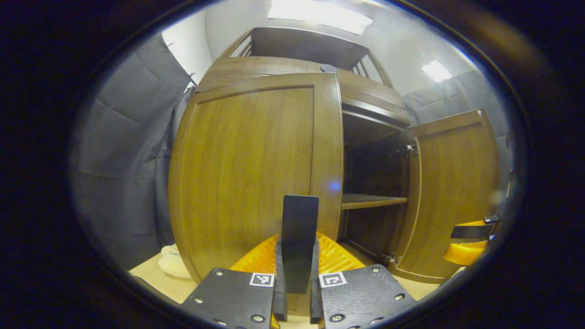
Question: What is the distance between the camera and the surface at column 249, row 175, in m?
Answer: The surface at column 249, row 175 sits 0.146 metres from the camera.

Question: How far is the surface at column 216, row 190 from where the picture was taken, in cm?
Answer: The surface at column 216, row 190 is at a depth of 14.7 centimetres.

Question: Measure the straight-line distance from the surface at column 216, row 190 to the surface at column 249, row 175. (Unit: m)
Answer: The distance from the surface at column 216, row 190 to the surface at column 249, row 175 is 0.046 metres.

